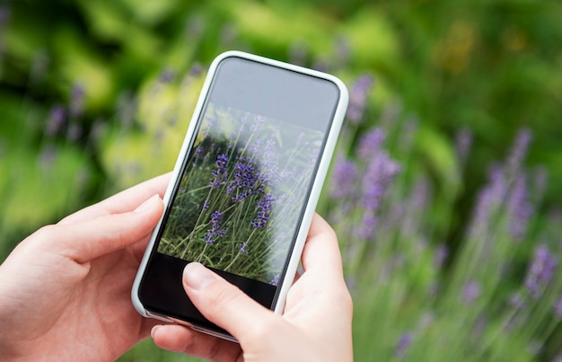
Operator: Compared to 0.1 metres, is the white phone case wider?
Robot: no
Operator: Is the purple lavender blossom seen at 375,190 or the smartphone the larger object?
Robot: smartphone
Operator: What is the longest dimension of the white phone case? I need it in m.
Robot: 0.151
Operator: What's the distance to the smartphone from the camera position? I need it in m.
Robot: 0.549
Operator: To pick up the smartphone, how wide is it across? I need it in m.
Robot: 0.078
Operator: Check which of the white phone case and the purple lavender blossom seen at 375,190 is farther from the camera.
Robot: purple lavender blossom
